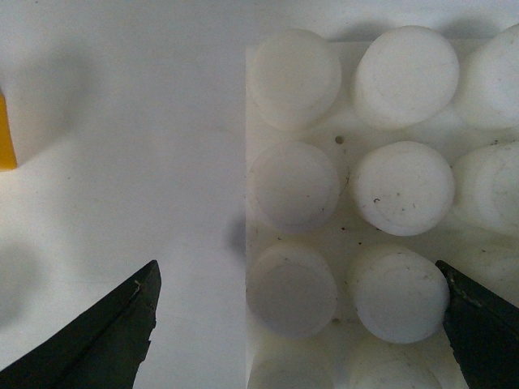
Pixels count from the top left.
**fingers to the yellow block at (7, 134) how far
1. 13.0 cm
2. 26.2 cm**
1

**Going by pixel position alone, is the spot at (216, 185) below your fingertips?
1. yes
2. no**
2

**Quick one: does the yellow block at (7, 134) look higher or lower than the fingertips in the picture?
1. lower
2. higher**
2

